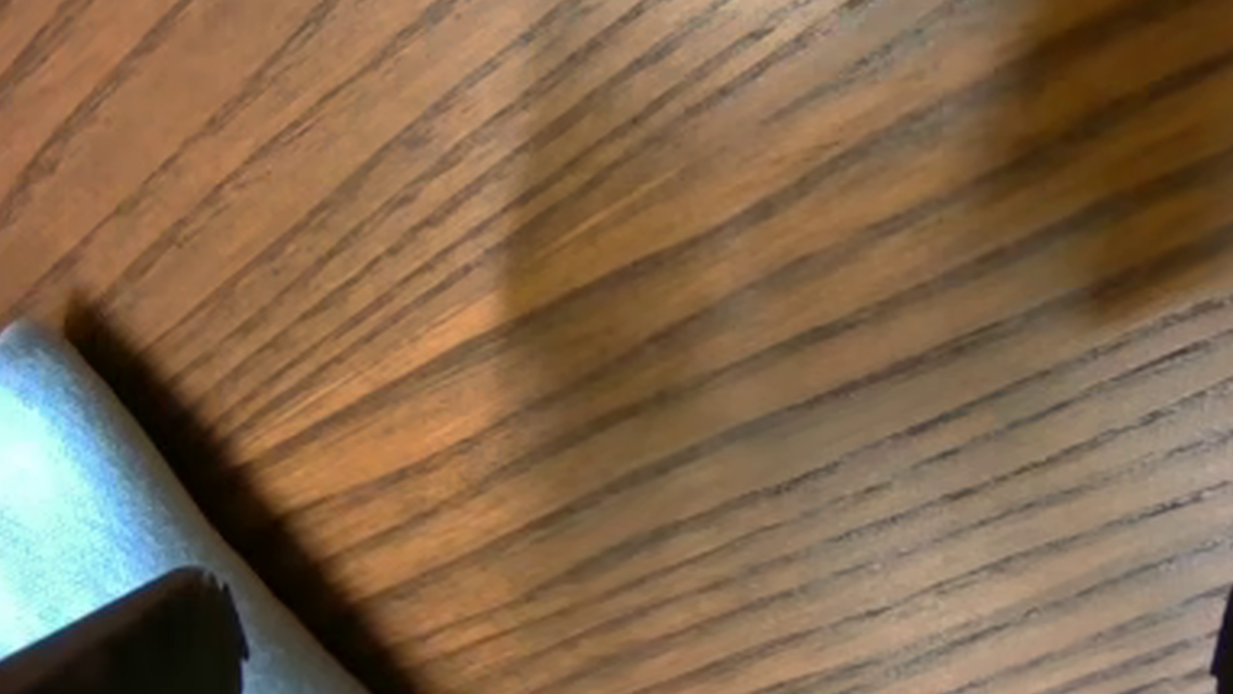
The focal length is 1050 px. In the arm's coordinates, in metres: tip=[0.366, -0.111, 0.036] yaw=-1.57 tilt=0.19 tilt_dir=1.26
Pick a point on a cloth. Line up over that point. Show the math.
Cloth: pixel (14, 518)
Where the gripper would land: (787, 394)
Gap right in the picture ≈ -0.109 m
Gap up in the picture ≈ -0.024 m
Picture right, in the arm's axes = (cos(yaw), sin(yaw)) = (cos(-1.57), sin(-1.57)) = (0.001, -1.000)
Picture up, in the arm's axes = (-sin(yaw), cos(yaw)) = (1.000, 0.001)
Move = gap right × picture right + gap up × picture up = -0.109 × (0.001, -1.000) + (-0.024) × (1.000, 0.001) = (-0.024, 0.109) m
Target = tip + move = (0.366, -0.111) + (-0.024, 0.109) = (0.342, -0.002) m
Distance to move = √((-0.024)² + 0.109²) = 0.112 m
Lined up to begin with (within 0.02 m)? 0.112 ≥ 0.02, so no
